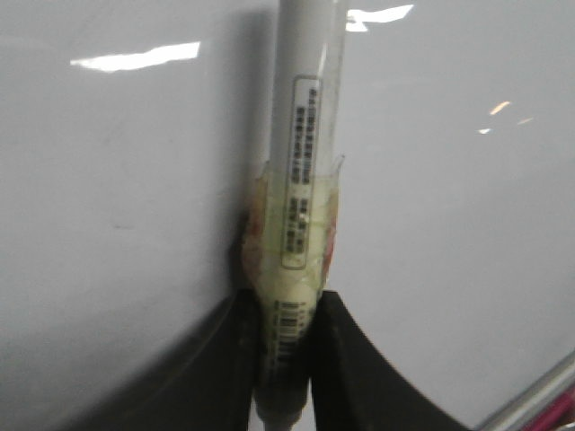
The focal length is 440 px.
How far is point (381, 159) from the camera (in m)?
0.129
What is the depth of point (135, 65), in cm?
8.9
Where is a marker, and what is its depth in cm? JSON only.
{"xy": [288, 242], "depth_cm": 9.3}
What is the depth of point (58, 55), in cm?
8.2
